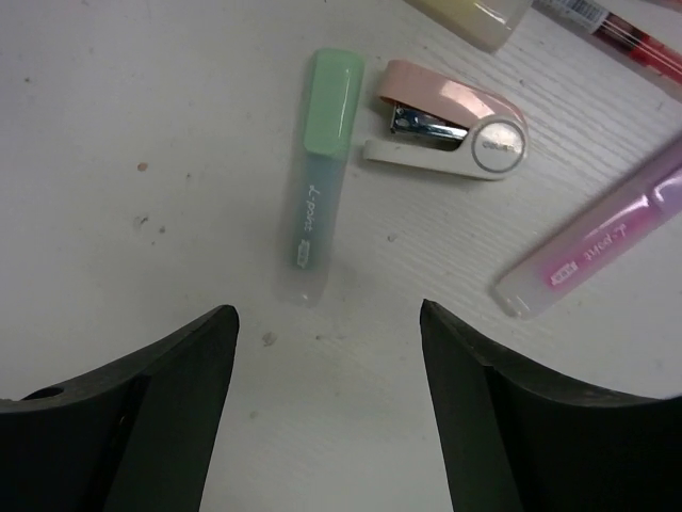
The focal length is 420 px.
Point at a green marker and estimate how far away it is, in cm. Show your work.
Pixel: (321, 160)
Endpoints: (307, 269), (340, 50)
Apparent size = sqrt((340 - 307)^2 + (269 - 50)^2) = 221 px
Physical size: about 9.8 cm
Distance from the camera = focal length * physical size / apparent size = 420 * 9.8 / 221 = 18.6 cm
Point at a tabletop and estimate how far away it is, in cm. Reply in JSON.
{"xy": [129, 107], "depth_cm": 20.4}
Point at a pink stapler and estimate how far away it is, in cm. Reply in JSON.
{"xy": [448, 118], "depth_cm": 16.9}
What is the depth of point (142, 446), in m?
0.079
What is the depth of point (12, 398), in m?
0.246
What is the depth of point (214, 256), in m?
0.216
